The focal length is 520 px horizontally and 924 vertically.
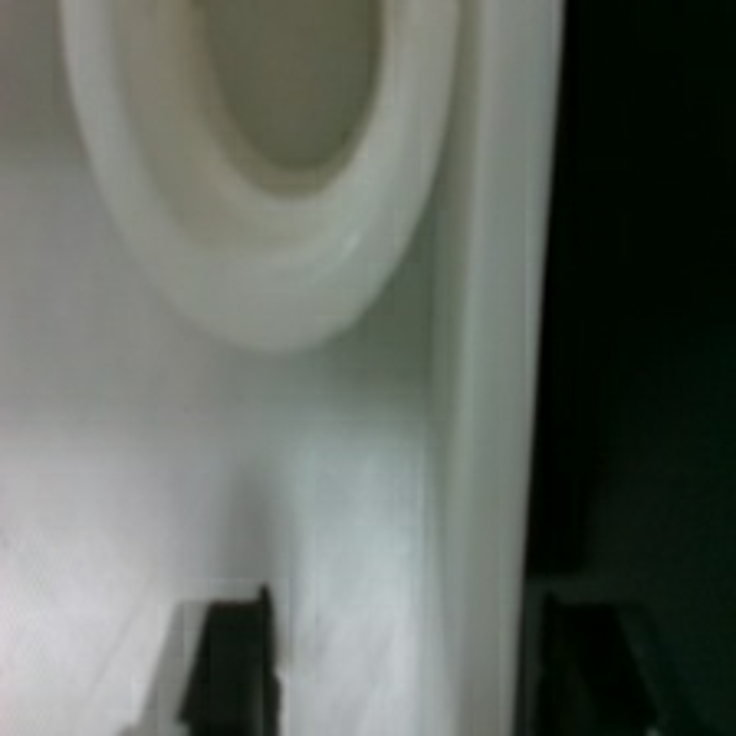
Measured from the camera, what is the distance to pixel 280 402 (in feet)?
0.288

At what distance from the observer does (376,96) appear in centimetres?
7.9

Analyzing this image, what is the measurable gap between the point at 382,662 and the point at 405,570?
12 millimetres

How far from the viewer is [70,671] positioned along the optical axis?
0.097 meters

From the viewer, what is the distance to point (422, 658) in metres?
0.097

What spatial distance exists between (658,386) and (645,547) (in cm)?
1.6

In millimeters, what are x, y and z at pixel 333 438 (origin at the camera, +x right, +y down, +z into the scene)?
(-7, 7, 90)

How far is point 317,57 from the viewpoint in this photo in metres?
0.079

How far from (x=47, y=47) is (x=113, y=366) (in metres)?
0.028

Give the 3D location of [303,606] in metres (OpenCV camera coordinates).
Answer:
(-0.013, 0.025, 0.096)

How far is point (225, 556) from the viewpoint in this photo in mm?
93

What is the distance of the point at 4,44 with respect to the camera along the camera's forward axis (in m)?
0.076

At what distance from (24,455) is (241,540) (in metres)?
0.037

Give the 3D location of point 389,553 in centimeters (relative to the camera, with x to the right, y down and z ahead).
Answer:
(0.3, 2.0, 9.4)

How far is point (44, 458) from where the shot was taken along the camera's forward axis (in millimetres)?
89

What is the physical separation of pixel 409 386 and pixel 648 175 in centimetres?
4.4

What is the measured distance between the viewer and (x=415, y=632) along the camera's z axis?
98 millimetres

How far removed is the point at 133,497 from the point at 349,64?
5.6 centimetres
